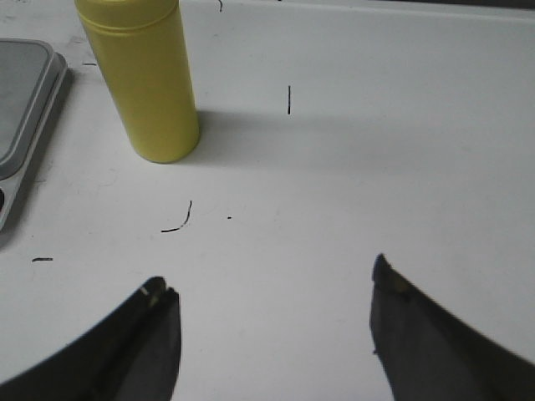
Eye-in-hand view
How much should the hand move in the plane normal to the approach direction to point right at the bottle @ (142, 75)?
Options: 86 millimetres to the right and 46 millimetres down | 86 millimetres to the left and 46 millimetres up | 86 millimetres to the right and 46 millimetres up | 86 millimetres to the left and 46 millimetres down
86 millimetres to the left and 46 millimetres up
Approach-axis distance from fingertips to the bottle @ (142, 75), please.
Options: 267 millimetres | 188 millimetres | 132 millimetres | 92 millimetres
188 millimetres
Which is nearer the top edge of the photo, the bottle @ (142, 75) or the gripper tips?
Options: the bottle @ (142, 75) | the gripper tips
the bottle @ (142, 75)
